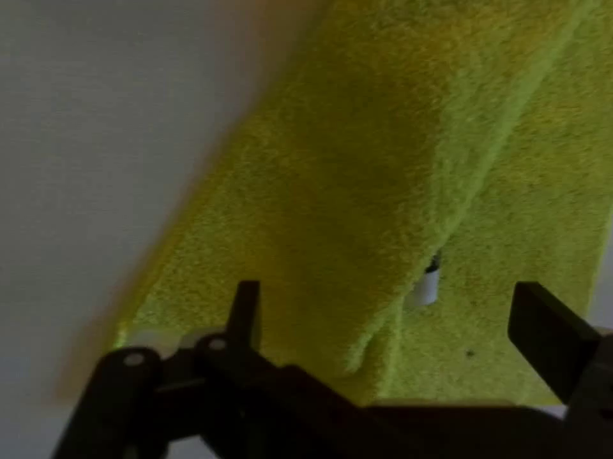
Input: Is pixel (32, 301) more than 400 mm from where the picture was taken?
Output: no
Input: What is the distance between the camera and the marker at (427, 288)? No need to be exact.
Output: 246 mm
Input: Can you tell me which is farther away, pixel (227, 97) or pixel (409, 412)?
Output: pixel (227, 97)
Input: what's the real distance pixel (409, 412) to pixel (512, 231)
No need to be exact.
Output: 178 mm
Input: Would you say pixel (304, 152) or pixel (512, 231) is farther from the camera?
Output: pixel (512, 231)
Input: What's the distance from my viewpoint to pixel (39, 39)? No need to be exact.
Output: 165 mm
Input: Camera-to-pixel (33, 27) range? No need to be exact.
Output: 163 mm
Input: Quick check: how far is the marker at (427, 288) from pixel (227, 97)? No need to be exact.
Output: 140 mm
